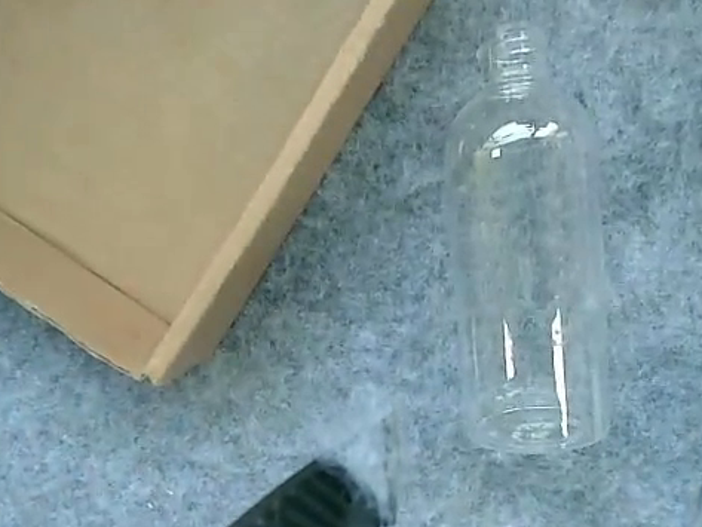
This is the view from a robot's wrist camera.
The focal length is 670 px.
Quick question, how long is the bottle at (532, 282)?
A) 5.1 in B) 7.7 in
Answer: A
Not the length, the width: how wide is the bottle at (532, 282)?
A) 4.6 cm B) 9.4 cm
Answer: A
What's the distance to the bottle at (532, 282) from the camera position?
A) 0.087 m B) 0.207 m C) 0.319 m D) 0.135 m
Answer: B
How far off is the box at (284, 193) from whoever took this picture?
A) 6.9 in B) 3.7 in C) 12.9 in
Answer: A
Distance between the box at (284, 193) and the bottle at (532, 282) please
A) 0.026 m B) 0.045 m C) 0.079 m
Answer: C
